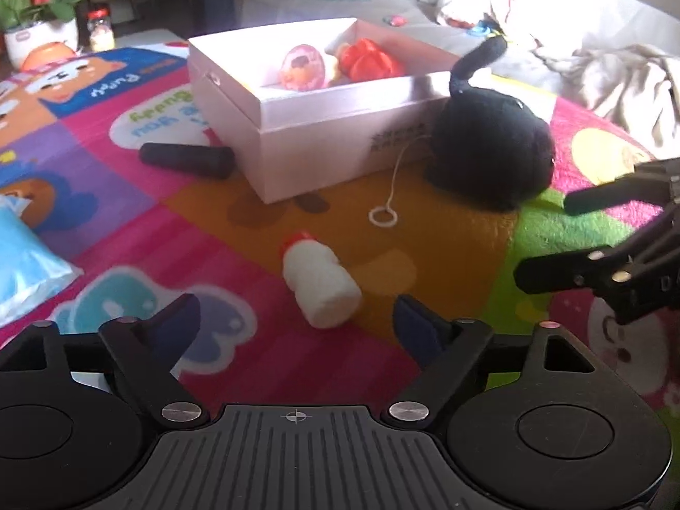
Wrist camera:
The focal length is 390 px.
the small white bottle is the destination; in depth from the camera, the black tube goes closer
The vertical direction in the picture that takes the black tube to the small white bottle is down.
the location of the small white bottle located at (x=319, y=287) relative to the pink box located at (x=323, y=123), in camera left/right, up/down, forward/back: 0.3 in left, 3.1 in down and 2.4 in back
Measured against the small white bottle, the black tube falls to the left in the image.
